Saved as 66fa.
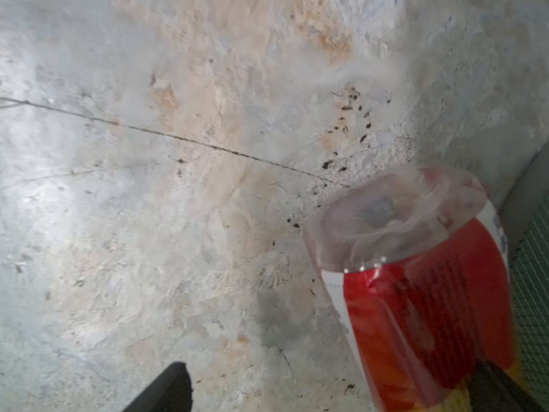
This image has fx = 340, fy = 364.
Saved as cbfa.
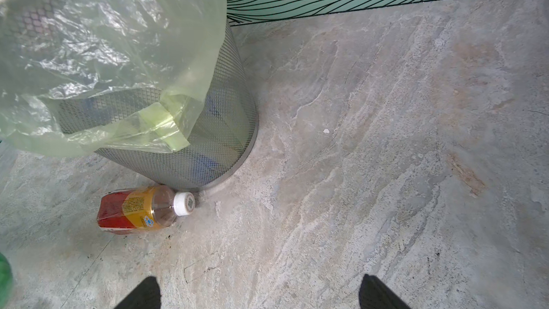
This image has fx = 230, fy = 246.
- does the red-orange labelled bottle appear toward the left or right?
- Left
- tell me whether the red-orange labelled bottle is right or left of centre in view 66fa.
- Right
